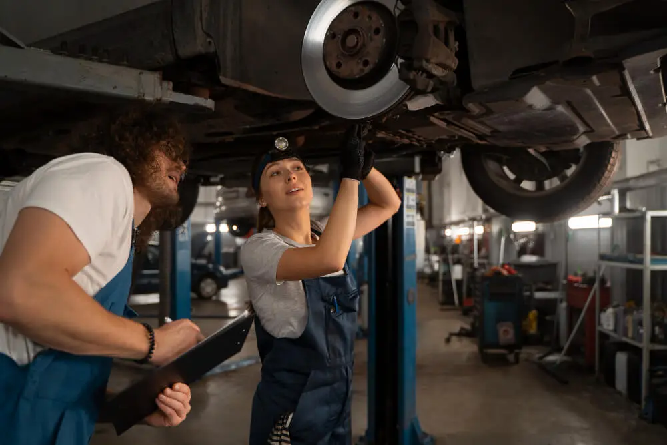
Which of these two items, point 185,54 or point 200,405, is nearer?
point 185,54

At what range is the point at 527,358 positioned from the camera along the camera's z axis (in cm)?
481

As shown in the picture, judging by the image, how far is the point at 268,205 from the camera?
1563 millimetres

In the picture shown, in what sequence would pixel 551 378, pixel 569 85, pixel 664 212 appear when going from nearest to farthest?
pixel 569 85 → pixel 664 212 → pixel 551 378

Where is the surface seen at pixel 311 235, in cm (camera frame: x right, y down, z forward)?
(-7, 5, 164)

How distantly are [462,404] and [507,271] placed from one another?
84.1 inches

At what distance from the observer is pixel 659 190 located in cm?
410

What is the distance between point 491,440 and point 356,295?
2.08m

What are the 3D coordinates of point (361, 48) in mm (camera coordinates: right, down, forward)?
(79, -484, 1331)

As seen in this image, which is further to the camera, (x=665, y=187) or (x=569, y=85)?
(x=665, y=187)

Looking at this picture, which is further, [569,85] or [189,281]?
[189,281]

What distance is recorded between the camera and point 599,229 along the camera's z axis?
4.39m

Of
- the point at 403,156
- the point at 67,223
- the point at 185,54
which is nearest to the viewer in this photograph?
the point at 67,223

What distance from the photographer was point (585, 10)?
3.56 feet

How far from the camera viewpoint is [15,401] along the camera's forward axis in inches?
31.9

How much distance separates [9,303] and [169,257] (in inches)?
160

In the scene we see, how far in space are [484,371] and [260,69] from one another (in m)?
3.69

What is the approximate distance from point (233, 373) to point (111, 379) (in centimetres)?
100

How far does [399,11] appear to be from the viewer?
130cm

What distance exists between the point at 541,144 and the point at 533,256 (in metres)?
4.95

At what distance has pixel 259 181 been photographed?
155 centimetres

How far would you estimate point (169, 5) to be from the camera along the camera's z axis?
1.65 m

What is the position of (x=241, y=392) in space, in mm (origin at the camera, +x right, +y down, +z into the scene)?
(-733, 1359, 3826)
